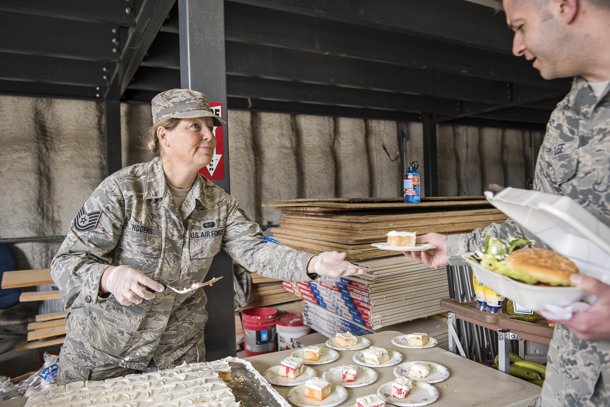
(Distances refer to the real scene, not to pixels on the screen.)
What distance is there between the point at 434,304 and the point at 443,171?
20.6ft

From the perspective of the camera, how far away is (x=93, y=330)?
6.98 ft

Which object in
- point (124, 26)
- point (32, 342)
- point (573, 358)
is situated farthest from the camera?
point (32, 342)

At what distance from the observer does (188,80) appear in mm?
2650

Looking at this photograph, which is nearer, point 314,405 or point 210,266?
point 314,405

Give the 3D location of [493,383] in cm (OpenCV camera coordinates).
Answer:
(87, 83, 186)

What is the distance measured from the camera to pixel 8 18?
3.95 meters

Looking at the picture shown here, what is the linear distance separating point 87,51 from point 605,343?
4.87 metres

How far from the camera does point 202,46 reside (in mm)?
2654

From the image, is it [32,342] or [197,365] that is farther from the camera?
[32,342]

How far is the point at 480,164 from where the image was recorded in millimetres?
9703

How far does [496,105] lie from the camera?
6820 millimetres

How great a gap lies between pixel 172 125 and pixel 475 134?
29.1ft

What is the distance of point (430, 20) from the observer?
12.8ft

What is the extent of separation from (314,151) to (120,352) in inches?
228

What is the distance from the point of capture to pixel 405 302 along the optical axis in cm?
327

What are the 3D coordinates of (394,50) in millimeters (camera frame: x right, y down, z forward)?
(1056, -1804, 4738)

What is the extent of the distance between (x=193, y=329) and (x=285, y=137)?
5.26 m

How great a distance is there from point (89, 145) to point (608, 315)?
658cm

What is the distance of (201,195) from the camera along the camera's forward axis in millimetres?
2389

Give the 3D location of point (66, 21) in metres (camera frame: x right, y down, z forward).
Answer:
(-2.47, -1.89, 4.18)

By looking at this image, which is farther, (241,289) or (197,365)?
(241,289)

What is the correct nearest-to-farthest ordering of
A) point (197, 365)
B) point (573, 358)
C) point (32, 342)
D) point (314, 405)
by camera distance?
point (573, 358), point (314, 405), point (197, 365), point (32, 342)
